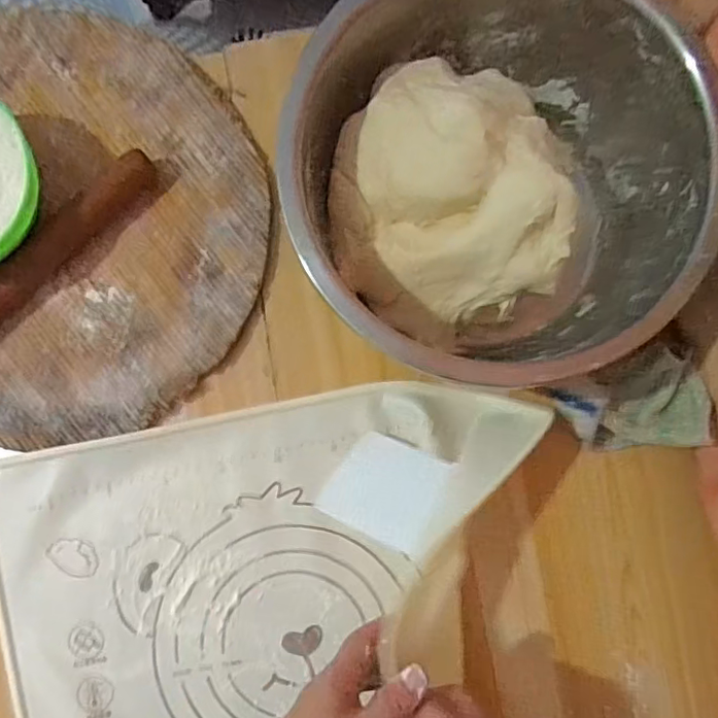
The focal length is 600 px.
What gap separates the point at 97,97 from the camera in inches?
21.30

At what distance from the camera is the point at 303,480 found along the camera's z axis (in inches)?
19.36

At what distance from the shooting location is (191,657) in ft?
1.534

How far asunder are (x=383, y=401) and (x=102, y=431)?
23.6 cm

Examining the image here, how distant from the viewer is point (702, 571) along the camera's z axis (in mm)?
478

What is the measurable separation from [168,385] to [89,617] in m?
0.206

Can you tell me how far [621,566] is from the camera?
481 mm

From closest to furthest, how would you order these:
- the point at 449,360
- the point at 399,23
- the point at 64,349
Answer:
the point at 449,360 → the point at 399,23 → the point at 64,349

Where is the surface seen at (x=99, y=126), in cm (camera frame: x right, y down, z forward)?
(-21.9, -19.1, 53.5)

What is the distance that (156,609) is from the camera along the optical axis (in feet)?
1.556

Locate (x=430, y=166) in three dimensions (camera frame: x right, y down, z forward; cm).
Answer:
(4.9, -13.0, 43.5)

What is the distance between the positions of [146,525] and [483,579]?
0.287 m

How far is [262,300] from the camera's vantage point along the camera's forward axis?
20.25 inches

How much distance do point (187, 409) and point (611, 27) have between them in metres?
0.422

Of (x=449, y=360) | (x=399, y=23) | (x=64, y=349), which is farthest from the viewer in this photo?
(x=64, y=349)

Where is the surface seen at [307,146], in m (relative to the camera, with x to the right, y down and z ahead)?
(-0.036, -0.142, 0.434)

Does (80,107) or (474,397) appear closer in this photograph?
(474,397)

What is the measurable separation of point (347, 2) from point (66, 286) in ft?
1.001

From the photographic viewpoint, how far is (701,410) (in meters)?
0.465

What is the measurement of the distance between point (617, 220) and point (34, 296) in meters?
0.485

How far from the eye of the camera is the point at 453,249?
44.2 centimetres

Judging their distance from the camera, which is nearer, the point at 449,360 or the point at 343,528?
the point at 449,360

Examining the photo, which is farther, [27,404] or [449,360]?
[27,404]
